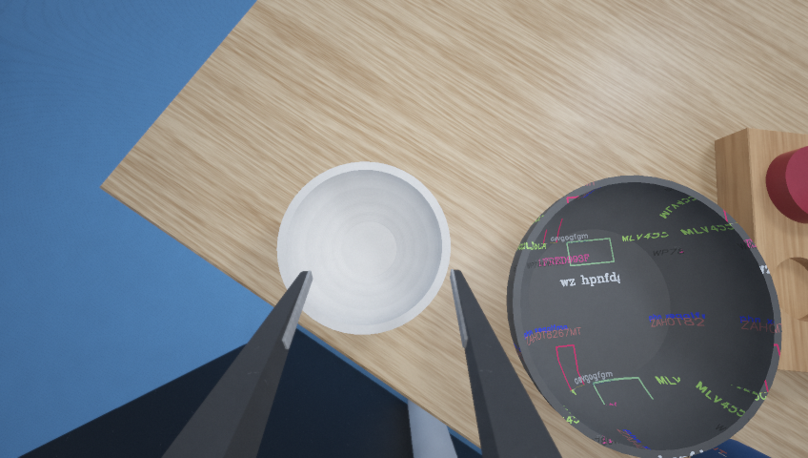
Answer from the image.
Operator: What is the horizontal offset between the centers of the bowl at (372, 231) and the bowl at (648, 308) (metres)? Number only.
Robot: 0.149
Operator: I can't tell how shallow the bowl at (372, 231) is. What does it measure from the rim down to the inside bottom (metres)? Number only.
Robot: 0.031
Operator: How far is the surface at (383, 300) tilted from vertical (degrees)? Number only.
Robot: 43
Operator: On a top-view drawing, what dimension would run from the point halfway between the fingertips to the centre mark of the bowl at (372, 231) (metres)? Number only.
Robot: 0.018
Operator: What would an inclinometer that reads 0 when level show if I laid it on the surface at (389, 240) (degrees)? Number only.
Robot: 1
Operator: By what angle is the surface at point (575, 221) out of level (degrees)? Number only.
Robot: 42
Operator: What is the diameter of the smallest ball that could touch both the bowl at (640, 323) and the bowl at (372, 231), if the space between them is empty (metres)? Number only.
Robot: 0.033
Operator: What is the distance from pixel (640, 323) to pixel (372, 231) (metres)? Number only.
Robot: 0.178
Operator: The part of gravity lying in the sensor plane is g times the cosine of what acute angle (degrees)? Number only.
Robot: 82
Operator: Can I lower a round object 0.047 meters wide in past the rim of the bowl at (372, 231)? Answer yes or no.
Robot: yes
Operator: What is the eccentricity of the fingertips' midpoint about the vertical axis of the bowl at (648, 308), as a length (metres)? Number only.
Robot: 0.137
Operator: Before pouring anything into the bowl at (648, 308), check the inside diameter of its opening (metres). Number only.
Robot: 0.132
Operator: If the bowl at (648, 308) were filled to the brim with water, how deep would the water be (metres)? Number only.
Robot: 0.036
